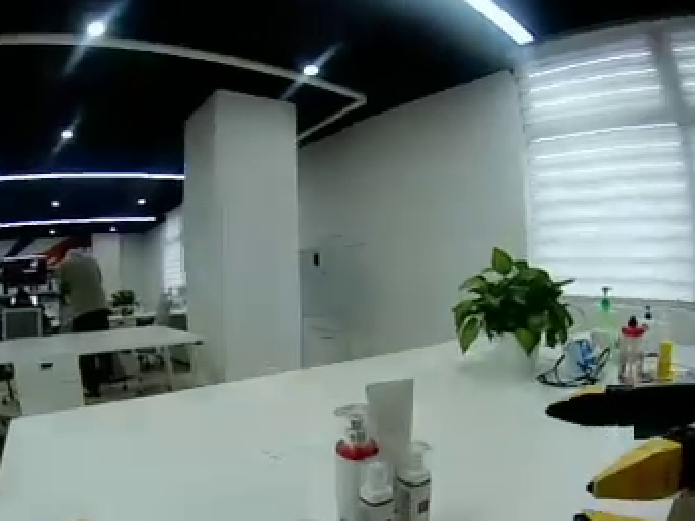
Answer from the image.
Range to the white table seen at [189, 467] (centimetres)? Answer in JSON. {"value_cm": 61.0}
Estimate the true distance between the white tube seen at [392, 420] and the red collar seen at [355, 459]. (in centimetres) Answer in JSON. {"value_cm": 6.2}
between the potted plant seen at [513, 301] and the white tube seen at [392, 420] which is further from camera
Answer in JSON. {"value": "potted plant"}
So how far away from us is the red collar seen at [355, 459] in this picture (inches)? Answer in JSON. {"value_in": 15.4}
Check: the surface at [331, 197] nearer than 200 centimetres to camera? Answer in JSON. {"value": false}
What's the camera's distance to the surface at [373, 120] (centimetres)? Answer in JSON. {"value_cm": 376.8}
